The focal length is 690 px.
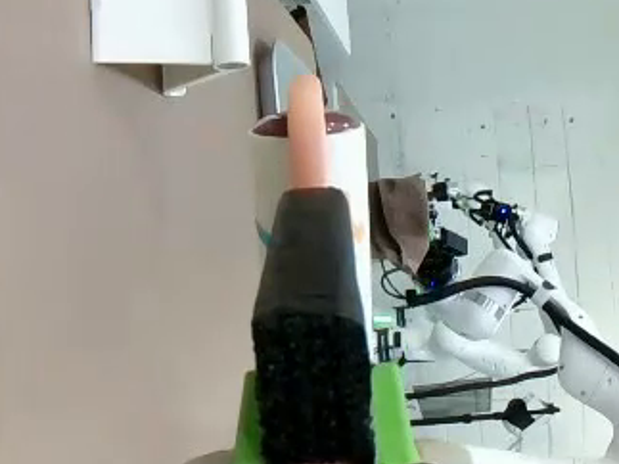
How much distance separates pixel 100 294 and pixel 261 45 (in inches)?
21.40

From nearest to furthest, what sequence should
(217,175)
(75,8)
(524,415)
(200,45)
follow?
(75,8) < (200,45) < (217,175) < (524,415)

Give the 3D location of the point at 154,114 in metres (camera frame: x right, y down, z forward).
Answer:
(-0.126, -0.095, 0.546)

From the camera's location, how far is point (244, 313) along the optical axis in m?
0.744

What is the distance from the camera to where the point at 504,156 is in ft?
13.585

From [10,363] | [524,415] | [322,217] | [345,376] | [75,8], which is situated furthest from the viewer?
[524,415]

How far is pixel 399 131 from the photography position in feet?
14.089

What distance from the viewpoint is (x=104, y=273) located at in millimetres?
447

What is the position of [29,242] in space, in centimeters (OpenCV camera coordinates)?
(-15.6, 0.6, 36.4)

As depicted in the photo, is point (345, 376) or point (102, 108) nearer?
point (345, 376)

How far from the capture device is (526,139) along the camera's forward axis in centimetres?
411.6

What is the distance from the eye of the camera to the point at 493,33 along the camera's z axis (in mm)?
4197

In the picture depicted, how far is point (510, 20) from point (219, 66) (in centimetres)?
412.4

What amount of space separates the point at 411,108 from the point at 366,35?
1.873ft

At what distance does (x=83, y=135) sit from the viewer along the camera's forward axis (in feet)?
1.407

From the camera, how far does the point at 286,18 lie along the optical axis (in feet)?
3.531

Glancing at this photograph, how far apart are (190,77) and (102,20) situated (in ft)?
0.345

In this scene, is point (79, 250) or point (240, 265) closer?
point (79, 250)

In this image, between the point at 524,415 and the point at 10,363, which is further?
the point at 524,415

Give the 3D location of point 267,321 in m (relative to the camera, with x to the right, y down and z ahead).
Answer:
(-0.007, 0.014, 0.108)

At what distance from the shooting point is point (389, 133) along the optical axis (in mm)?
4306

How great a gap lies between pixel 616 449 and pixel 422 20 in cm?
369.3

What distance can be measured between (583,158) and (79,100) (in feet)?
13.316
